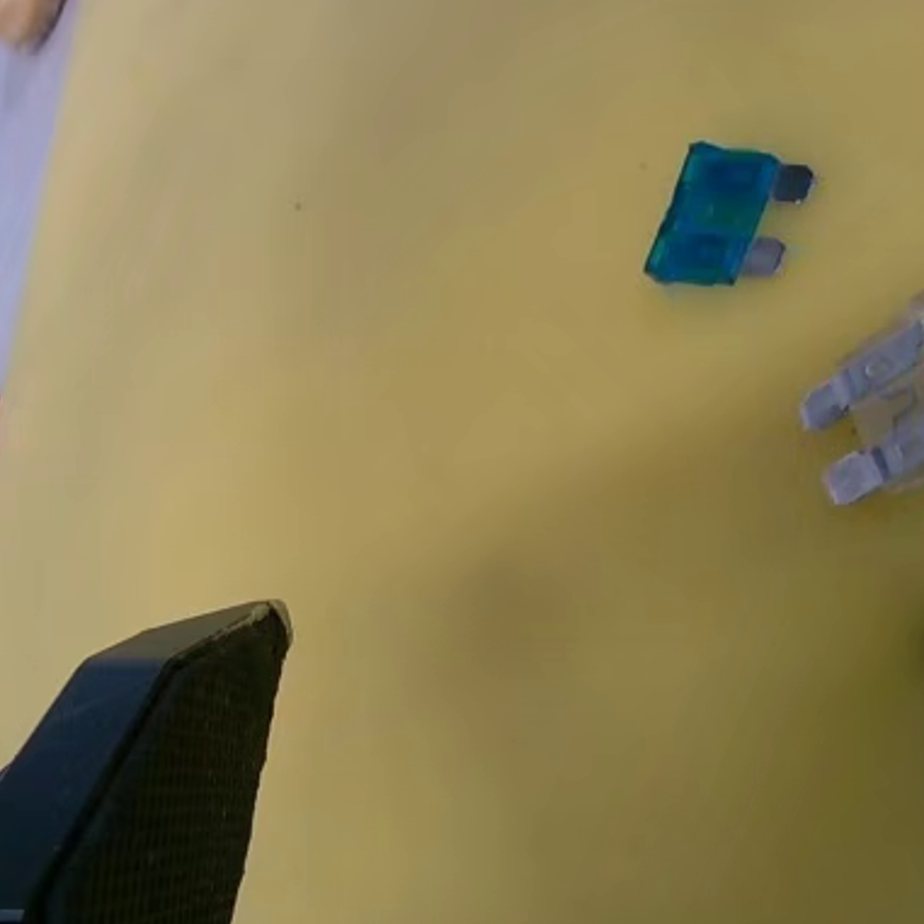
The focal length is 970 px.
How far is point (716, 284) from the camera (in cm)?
11.8
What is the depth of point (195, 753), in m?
0.075
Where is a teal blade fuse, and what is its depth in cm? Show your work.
Position in the image: (714, 217)
Edges: (673, 201), (784, 244)
Apparent size = sqrt((784 - 673)^2 + (244 - 201)^2) = 119 px
True size: about 1.4 cm
Distance from the camera = focal length * true size / apparent size = 970 * 1.4 / 119 = 11.4 cm
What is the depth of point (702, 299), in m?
0.120
